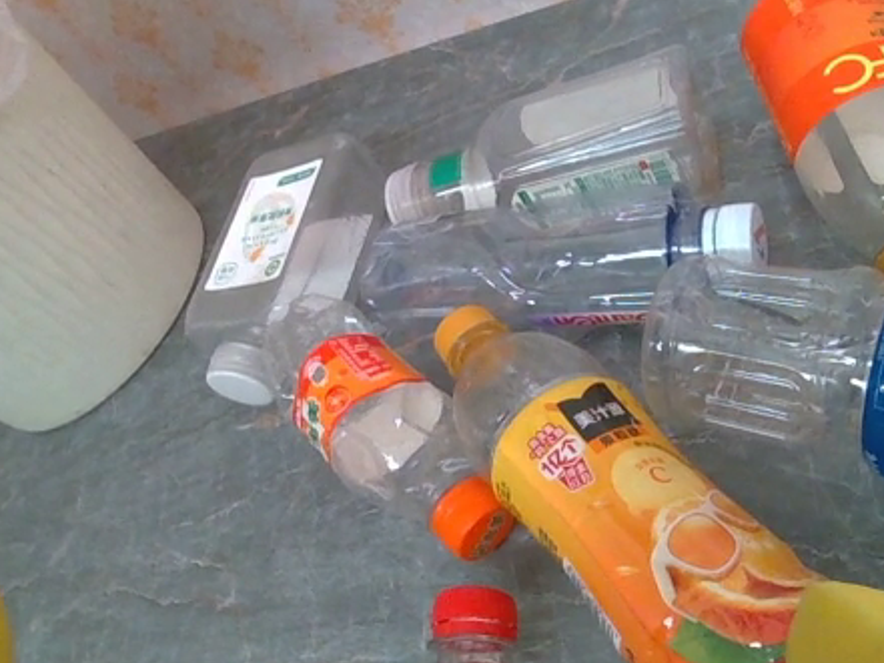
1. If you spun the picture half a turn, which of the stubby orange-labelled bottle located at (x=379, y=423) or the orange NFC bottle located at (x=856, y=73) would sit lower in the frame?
the orange NFC bottle
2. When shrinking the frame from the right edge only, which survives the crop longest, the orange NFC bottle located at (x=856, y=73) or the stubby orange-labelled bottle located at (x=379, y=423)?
the stubby orange-labelled bottle
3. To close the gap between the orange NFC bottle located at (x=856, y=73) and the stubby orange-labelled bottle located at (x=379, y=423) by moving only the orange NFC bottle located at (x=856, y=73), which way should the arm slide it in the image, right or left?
left
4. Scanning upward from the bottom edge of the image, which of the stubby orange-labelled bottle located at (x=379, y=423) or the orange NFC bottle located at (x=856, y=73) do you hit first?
the stubby orange-labelled bottle
